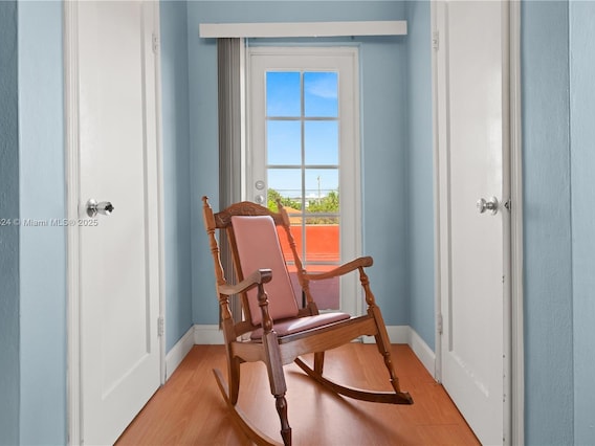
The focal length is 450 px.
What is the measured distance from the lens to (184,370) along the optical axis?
2.52 m

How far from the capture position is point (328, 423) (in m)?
1.83

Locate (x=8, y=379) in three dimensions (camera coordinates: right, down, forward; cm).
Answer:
(-75, 41, 118)

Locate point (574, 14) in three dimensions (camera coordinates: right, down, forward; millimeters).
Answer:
(697, -525, 1128)

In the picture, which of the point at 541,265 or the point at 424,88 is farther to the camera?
the point at 424,88

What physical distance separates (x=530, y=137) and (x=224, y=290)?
128cm

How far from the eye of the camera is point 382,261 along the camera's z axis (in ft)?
9.75

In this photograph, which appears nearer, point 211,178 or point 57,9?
point 57,9

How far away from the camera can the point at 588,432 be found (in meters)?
1.14

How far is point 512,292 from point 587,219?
0.39 m

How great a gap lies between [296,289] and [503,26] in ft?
7.16

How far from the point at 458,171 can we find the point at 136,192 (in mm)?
1460

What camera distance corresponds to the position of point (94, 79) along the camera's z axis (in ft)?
5.33

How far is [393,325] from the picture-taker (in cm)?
298

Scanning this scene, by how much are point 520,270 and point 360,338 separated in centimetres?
170

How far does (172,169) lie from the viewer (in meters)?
2.60

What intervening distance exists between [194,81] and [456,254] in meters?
2.02

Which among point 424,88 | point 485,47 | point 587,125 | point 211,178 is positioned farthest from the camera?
point 211,178

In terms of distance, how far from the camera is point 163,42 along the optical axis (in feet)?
8.12

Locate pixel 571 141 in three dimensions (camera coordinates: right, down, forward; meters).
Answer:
(0.69, -0.20, 1.13)

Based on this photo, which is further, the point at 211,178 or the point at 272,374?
the point at 211,178

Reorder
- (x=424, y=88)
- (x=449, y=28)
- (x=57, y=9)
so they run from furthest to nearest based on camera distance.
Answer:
(x=424, y=88) > (x=449, y=28) > (x=57, y=9)

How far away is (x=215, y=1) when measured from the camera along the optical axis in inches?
118
